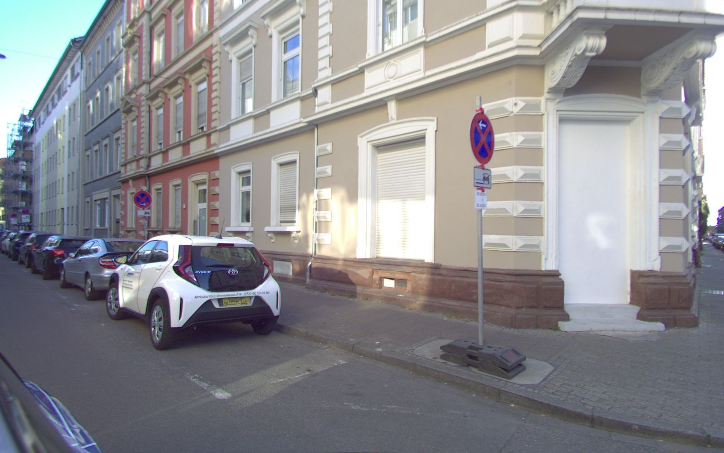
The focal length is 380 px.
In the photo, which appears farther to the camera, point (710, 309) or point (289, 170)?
point (289, 170)

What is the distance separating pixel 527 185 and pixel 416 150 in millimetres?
2399

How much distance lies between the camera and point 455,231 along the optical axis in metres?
6.71

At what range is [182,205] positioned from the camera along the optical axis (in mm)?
15580

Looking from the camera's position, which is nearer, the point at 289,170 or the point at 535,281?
the point at 535,281

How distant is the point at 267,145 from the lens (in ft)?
37.0

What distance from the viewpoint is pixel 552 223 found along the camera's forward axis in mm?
5960

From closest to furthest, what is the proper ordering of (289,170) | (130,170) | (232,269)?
(232,269), (289,170), (130,170)

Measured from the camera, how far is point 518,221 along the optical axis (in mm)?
5948

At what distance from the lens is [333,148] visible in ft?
29.4

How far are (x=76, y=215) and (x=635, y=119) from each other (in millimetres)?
35427

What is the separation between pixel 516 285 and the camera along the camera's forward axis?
579cm

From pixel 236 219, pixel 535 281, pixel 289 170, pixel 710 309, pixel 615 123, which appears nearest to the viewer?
pixel 535 281

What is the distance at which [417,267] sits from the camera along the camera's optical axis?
711 centimetres

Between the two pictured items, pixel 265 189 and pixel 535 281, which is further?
pixel 265 189

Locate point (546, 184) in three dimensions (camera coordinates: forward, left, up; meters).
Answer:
(5.96, -3.01, 0.62)

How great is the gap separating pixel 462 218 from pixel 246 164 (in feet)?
26.0

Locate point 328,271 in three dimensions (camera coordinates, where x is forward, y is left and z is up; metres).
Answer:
(8.87, 0.65, -1.06)

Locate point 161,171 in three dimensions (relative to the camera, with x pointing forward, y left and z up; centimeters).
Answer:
(1716, 890, 239)

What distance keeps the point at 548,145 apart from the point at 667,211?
7.09ft

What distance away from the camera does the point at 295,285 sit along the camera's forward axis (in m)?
9.70

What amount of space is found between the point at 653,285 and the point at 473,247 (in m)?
2.75

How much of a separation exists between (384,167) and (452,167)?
187 cm
